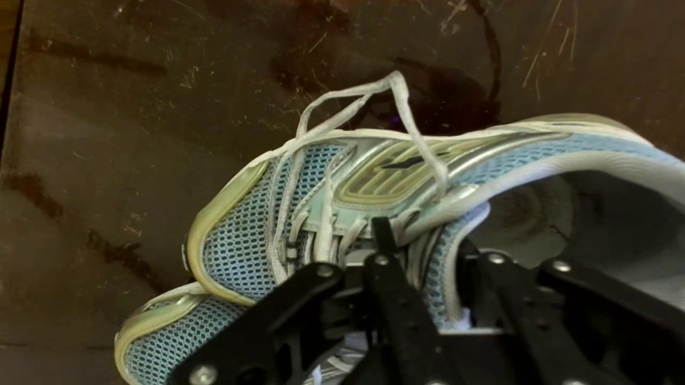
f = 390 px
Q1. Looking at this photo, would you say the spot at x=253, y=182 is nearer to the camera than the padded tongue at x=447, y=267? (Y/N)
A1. N.

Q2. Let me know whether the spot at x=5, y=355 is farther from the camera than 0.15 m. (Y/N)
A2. Y.

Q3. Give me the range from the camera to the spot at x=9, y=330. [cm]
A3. 35 cm.

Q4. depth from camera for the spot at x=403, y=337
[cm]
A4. 9 cm.

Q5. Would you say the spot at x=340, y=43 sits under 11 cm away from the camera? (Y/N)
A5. N.

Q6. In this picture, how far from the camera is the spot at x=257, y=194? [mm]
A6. 220 mm.

